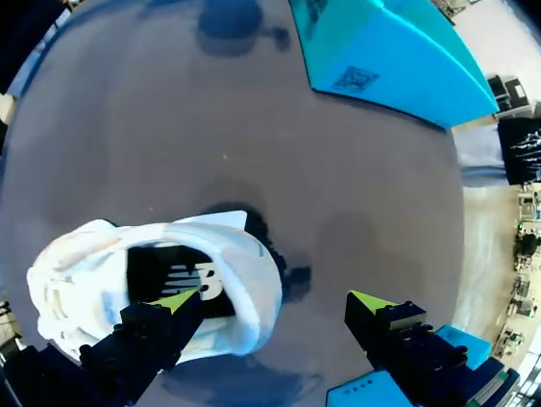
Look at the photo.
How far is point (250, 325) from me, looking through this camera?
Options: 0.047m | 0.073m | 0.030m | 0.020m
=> 0.073m
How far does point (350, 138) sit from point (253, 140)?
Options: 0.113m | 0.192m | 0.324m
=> 0.113m
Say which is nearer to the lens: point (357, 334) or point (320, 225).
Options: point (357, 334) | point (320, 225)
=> point (357, 334)
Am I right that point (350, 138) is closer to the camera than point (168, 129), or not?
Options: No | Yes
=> No
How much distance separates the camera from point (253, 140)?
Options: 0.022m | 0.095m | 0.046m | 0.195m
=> 0.195m
